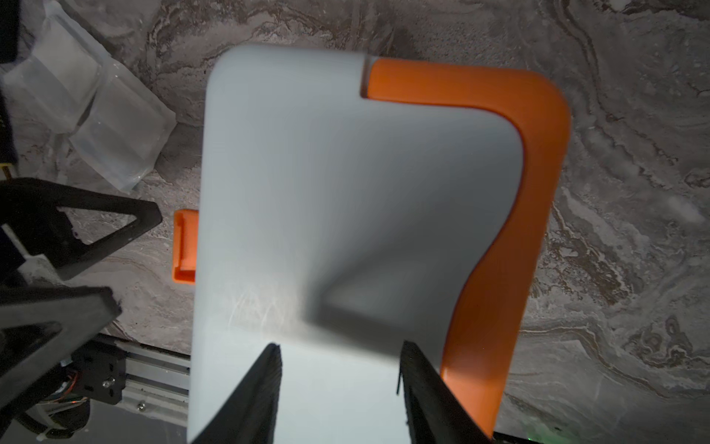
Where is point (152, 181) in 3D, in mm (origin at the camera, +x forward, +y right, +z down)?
(287, -221, -39)

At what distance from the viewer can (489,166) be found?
98 mm

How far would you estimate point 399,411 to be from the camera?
11.5 centimetres

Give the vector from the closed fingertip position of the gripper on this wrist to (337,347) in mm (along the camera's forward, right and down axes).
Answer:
(20, -4, 6)

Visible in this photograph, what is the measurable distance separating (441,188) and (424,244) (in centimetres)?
2.2

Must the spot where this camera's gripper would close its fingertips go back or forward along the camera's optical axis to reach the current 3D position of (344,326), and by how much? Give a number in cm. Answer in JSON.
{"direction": "forward", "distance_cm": 1.9}

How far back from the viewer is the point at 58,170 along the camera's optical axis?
0.988 feet

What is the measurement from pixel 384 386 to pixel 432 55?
0.847 ft

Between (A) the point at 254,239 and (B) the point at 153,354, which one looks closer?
(A) the point at 254,239

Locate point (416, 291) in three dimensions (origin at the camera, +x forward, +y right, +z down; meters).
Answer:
(0.108, 0.032, 0.030)

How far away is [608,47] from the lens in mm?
219

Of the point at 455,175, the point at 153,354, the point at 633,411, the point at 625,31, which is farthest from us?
the point at 153,354

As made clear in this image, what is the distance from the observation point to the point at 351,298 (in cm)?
11.2

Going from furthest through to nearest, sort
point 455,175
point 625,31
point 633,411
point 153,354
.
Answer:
1. point 153,354
2. point 633,411
3. point 625,31
4. point 455,175

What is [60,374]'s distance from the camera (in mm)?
321

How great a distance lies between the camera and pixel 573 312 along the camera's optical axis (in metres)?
0.245

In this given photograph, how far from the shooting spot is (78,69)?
0.283 metres

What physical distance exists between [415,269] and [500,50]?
9.27 inches

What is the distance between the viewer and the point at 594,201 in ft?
0.761

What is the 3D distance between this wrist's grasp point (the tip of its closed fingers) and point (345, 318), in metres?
0.020

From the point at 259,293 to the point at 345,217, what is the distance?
0.054 meters

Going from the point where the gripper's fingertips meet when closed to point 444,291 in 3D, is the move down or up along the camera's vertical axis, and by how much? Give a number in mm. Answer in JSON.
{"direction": "up", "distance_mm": 21}

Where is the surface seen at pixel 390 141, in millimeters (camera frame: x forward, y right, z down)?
(101, 19, -29)

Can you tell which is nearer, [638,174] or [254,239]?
[254,239]

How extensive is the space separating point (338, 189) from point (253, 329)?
0.248 feet

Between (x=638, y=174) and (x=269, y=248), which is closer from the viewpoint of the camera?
(x=269, y=248)

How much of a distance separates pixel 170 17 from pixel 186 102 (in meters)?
0.083
